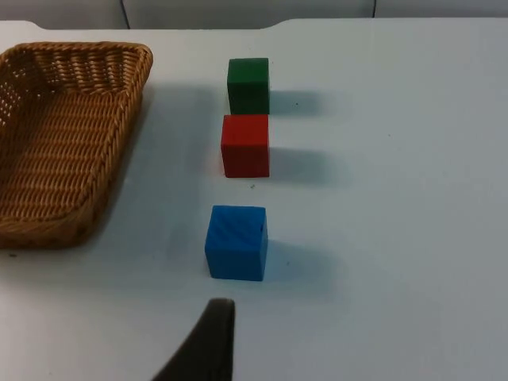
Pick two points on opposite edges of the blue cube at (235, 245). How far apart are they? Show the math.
Real size ≈ 6.8 cm
Opposite edges: (235, 279), (237, 206)
Size in pixels = √((237 − 235)² + (279 − 206)²) = 73 px
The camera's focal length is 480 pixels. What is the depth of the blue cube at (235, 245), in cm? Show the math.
Depth = focal length × real size / size in pixels = 480 × 6.8 / 73 = 44.7 cm
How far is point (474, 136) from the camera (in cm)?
55.8
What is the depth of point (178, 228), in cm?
49.6
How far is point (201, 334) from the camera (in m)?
0.095
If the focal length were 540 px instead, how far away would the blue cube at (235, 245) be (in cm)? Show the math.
Depth = focal length × real size / size in pixels = 540 × 6.8 / 73 = 50.3 cm
